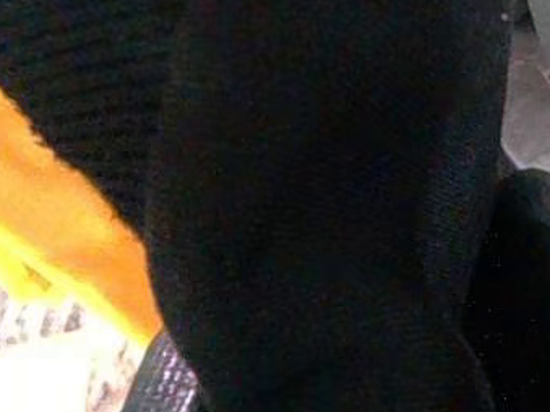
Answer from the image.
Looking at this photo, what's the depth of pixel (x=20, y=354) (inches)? 40.7 inches
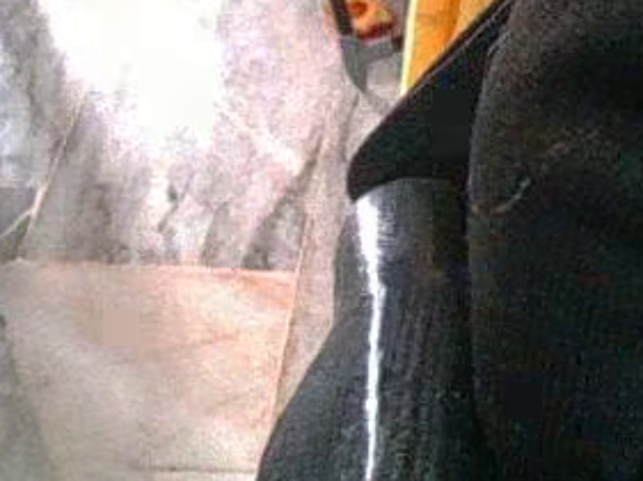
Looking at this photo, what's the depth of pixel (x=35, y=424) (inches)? 33.9 inches
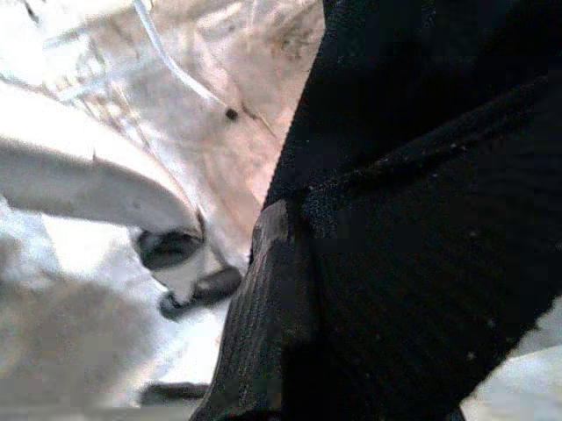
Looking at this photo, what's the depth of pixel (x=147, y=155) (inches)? 15.0 inches
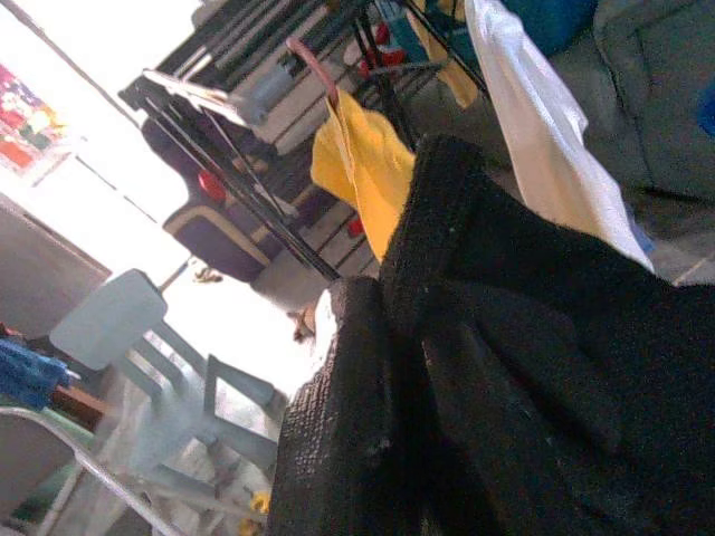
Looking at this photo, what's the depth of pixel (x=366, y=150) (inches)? 15.8 inches
